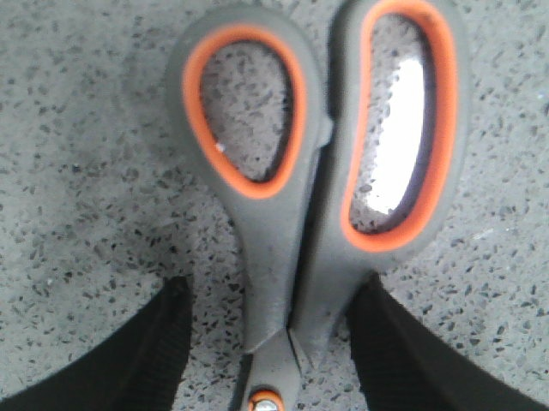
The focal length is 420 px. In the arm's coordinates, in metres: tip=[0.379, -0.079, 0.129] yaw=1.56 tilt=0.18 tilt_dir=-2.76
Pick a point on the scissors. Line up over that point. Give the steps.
Scissors: pixel (286, 330)
Spot straight below the gripper: (275, 296)
Offset right in the picture ≈ 0.004 m
Offset up in the picture ≈ -0.010 m
Picture right, in the arm's axes = (cos(yaw), sin(yaw)) = (cos(1.56), sin(1.56)) = (0.011, 1.000)
Picture up, in the arm's axes = (-sin(yaw), cos(yaw)) = (-1.000, 0.011)
Move = offset right × picture right + offset up × picture up = 0.004 × (0.011, 1.000) + (-0.010) × (-1.000, 0.011) = (0.010, 0.004) m
New position = tip + move = (0.379, -0.079) + (0.010, 0.004) = (0.389, -0.075) m
Distance to move = √(0.010² + 0.004²) = 0.011 m
Lined up before the move (within 0.02 m)? 0.011 < 0.02, so yes
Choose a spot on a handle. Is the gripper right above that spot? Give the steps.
Handle: pixel (334, 274)
Spot straight below the gripper: (275, 296)
Offset right in the picture ≈ 0.016 m
Offset up in the picture ≈ 0.008 m
Picture right, in the arm's axes = (cos(yaw), sin(yaw)) = (cos(1.56), sin(1.56)) = (0.011, 1.000)
Picture up, in the arm's axes = (-sin(yaw), cos(yaw)) = (-1.000, 0.011)
Move = offset right × picture right + offset up × picture up = 0.016 × (0.011, 1.000) + 0.008 × (-1.000, 0.011) = (-0.008, 0.016) m
New position = tip + move = (0.379, -0.079) + (-0.008, 0.016) = (0.371, -0.063) m
Distance to move = √((-0.008)² + 0.016²) = 0.018 m
Lined up (within 0.02 m)? 0.018 < 0.02, so yes
